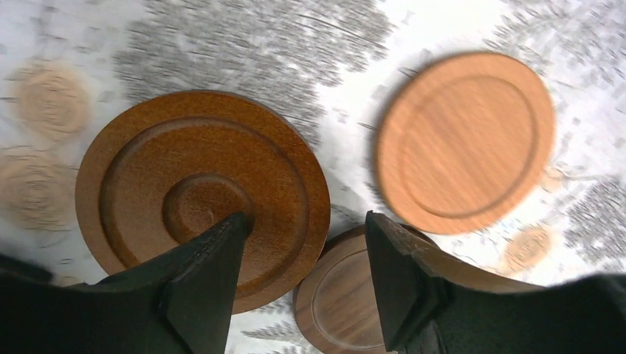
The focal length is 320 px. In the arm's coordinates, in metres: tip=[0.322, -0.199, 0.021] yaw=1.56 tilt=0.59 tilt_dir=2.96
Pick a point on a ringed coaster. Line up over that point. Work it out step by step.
Ringed coaster: at (198, 158)
Going straight down, the gripper lands at: (309, 220)
Gap right in the picture ≈ -0.047 m
Gap up in the picture ≈ 0.030 m
Picture right, in the arm's axes = (cos(yaw), sin(yaw)) = (cos(1.56), sin(1.56)) = (0.011, 1.000)
Picture up, in the arm's axes = (-sin(yaw), cos(yaw)) = (-1.000, 0.011)
Move = gap right × picture right + gap up × picture up = -0.047 × (0.011, 1.000) + 0.030 × (-1.000, 0.011) = (-0.031, -0.047) m
New position = tip + move = (0.322, -0.199) + (-0.031, -0.047) = (0.291, -0.246) m
Distance to move = √((-0.031)² + (-0.047)²) = 0.056 m
Already lined up (within 0.02 m)? 0.056 ≥ 0.02, so no
